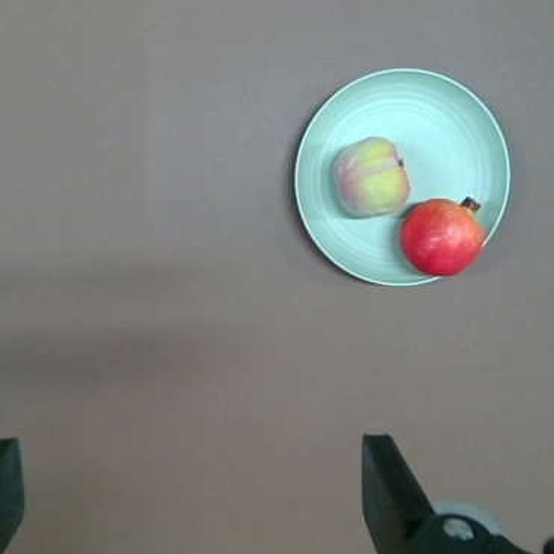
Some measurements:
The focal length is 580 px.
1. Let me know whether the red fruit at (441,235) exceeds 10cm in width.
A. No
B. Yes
A
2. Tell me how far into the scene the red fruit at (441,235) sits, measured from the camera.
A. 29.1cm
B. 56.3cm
B
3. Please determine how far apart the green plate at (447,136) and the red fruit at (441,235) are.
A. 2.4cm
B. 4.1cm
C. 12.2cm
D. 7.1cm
C
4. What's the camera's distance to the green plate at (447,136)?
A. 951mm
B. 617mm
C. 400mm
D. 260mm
B
